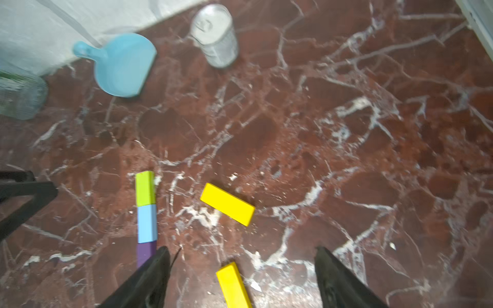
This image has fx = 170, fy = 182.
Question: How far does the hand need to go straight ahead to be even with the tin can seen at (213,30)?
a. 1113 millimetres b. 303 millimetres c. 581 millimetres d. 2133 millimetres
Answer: b. 303 millimetres

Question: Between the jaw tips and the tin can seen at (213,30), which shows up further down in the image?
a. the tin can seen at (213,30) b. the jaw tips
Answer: b. the jaw tips

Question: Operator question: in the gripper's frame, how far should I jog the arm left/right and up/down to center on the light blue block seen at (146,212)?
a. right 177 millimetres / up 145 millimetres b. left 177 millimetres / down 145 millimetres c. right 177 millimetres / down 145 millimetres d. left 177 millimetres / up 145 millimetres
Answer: b. left 177 millimetres / down 145 millimetres

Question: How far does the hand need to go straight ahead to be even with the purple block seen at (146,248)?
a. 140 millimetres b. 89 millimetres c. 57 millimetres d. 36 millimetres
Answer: a. 140 millimetres

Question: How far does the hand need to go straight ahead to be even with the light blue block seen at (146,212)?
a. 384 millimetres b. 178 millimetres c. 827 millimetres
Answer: b. 178 millimetres

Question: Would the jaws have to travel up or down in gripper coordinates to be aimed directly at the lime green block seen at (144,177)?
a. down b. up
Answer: a. down

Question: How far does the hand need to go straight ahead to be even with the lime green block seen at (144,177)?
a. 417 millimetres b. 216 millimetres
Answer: b. 216 millimetres

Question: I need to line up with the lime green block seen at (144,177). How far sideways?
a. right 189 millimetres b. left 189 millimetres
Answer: b. left 189 millimetres

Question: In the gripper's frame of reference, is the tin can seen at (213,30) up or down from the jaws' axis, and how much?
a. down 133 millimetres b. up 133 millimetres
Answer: b. up 133 millimetres

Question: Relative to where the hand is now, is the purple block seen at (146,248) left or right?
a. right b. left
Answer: b. left

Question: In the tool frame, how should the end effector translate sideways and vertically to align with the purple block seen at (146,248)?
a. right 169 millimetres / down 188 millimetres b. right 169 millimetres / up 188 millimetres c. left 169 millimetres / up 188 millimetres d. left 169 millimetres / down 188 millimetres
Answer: d. left 169 millimetres / down 188 millimetres

